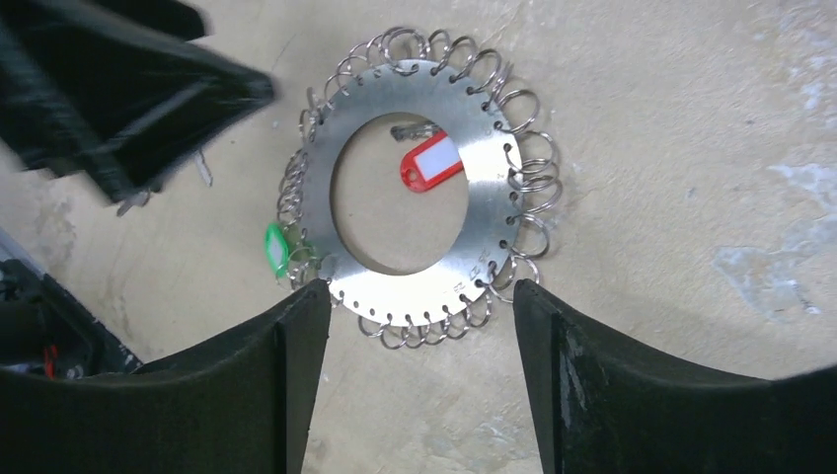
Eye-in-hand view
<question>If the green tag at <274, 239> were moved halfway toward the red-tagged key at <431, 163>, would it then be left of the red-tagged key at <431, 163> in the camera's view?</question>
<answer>yes</answer>
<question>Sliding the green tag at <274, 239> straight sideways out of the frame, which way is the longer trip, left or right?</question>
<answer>right</answer>
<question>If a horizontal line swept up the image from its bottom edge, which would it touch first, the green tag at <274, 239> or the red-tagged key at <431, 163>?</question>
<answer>the green tag</answer>
